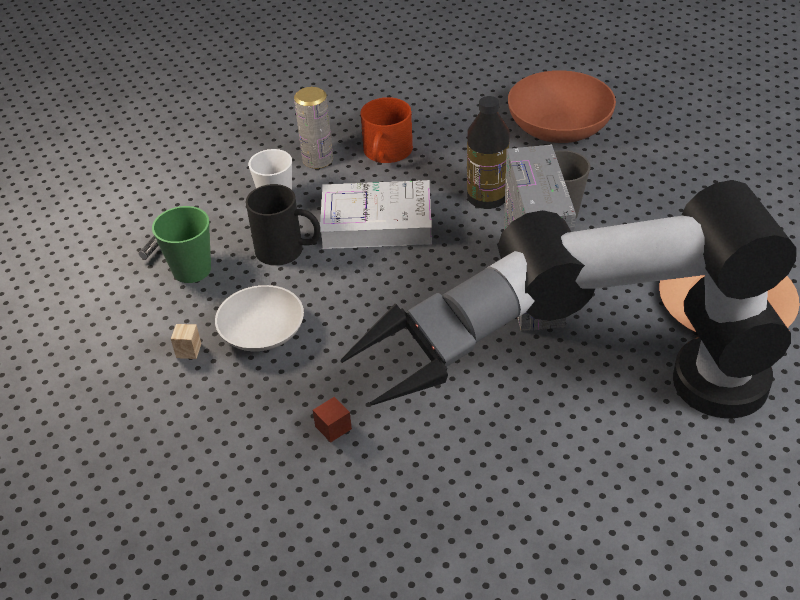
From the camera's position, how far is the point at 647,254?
1.233 m

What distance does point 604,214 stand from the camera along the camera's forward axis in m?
1.672

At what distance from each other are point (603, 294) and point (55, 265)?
0.842 meters

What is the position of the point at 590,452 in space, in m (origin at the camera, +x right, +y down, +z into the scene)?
(0.242, 0.194, 1.338)

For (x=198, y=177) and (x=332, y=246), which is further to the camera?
(x=198, y=177)

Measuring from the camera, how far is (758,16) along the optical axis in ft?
6.840

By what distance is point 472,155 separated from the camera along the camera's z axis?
5.364 ft

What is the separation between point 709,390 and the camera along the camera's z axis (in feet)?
4.455

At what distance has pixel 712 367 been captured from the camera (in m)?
1.349

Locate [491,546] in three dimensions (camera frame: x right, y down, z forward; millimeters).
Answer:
(108, 292, 1246)

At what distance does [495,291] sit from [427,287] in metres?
0.315

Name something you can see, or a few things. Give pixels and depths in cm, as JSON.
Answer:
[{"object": "block", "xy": [186, 341], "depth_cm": 146.0}, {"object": "bowl", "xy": [259, 318], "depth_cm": 153.2}]

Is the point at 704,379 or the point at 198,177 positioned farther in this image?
the point at 198,177

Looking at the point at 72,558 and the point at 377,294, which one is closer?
the point at 72,558

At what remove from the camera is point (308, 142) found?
5.738 feet

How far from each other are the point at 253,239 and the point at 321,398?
0.314 meters

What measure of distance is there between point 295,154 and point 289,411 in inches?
22.73

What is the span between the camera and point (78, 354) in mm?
1501
